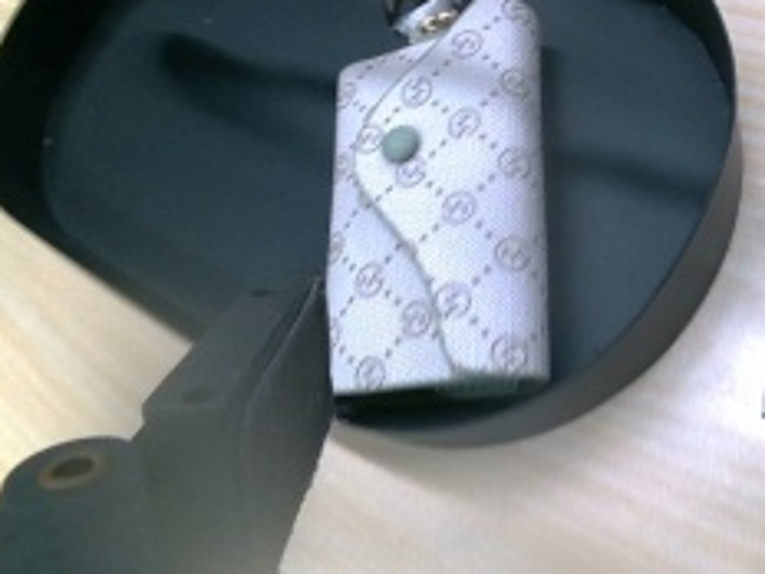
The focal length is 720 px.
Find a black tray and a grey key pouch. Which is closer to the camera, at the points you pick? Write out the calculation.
Black tray: pixel (680, 275), depth: about 15.6 cm
Grey key pouch: pixel (446, 209), depth: about 18.4 cm
Depths: 15.6 < 18.4
Closer to the camera: black tray
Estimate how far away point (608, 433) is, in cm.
17.2
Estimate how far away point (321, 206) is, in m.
0.23
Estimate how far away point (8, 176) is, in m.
0.27
